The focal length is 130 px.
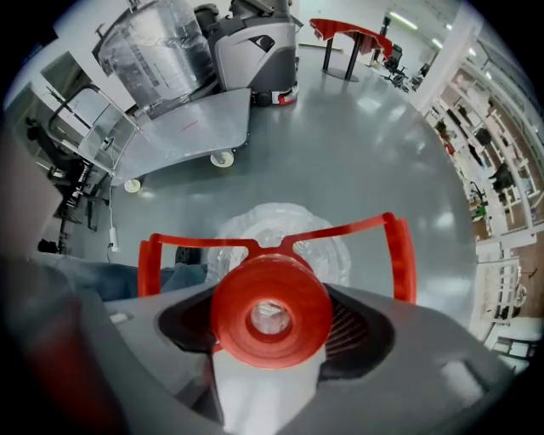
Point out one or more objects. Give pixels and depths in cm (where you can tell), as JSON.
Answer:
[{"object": "film-wrapped clear container", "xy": [157, 47]}, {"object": "red table", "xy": [348, 35]}, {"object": "cart", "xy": [183, 127], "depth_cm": 56.2}, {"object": "grey machine", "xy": [250, 35]}]

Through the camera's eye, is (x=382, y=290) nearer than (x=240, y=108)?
Yes

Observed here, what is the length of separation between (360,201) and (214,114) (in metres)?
0.935

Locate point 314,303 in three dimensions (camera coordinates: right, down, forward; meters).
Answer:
(0.023, 0.047, 0.064)

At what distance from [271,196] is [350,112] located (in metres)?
1.049

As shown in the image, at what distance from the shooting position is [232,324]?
64 millimetres

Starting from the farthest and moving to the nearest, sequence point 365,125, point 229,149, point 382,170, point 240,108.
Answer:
1. point 365,125
2. point 382,170
3. point 240,108
4. point 229,149

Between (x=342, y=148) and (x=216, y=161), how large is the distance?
0.750 m

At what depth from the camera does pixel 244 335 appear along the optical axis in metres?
0.064

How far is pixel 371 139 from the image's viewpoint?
0.708 m

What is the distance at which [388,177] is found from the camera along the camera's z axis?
63.0 centimetres

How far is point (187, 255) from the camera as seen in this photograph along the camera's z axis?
0.515 meters

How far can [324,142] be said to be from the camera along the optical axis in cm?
70.1

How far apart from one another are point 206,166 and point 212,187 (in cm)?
15.9

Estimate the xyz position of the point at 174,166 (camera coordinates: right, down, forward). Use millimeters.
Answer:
(-660, -368, 710)

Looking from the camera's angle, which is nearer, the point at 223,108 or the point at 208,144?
the point at 208,144

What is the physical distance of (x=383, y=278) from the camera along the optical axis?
0.507 meters

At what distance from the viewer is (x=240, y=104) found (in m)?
0.579
